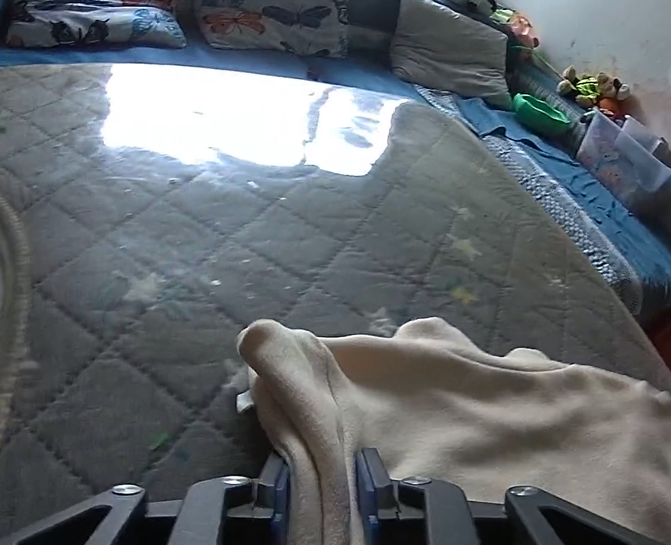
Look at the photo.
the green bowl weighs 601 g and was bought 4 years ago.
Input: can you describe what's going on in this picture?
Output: a gripper is holding a cream-coloured item over a grey surface with a quilted diamond pattern and a bright patch of glare. behind it there are cushions along the back, some with butterfly prints. off to the right there's a green bowl, a see-through bin and some soft toys.
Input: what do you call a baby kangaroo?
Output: a joey
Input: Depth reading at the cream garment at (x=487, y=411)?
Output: In this image, the depth of the cream garment at (x=487, y=411) is roughly 21.7 cm.
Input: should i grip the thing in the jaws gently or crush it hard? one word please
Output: gently
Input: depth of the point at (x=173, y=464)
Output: The camera is separated from the point at (x=173, y=464) by 17.4 cm.
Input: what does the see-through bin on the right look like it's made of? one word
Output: plastic
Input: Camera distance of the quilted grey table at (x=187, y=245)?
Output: The quilted grey table at (x=187, y=245) has a depth from the camera of 27.7 cm.
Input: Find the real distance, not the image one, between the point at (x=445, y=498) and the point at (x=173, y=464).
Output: distance from the point at (x=445, y=498) to the point at (x=173, y=464) is roughly 12.2 cm
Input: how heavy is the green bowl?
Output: 601 g
